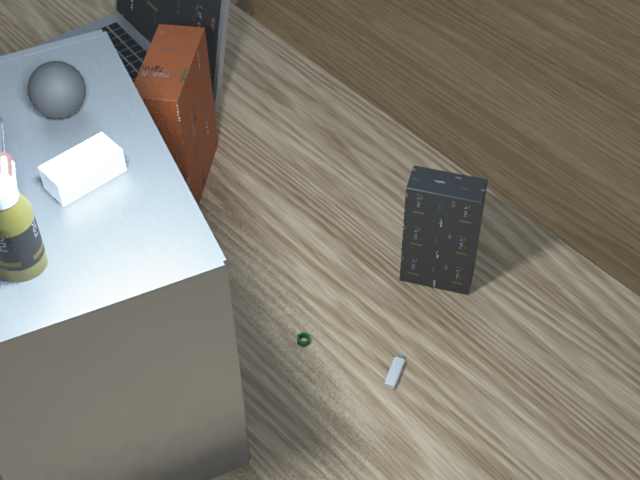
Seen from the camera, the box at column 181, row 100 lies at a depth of 126.7 centimeters.
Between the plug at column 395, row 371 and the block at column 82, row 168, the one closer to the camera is the block.
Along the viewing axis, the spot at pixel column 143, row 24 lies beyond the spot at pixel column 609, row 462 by 49.9 centimeters.
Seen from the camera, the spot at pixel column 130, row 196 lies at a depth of 94.8 centimeters.
